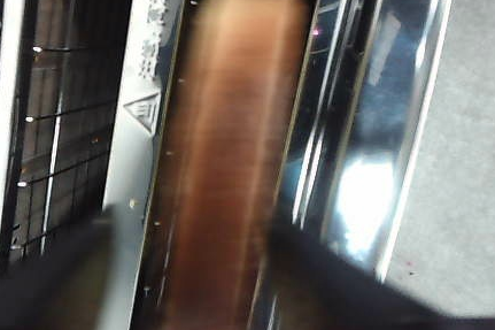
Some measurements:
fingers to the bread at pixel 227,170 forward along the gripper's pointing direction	0.019m.
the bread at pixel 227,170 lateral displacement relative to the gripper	Right by 0.009m.
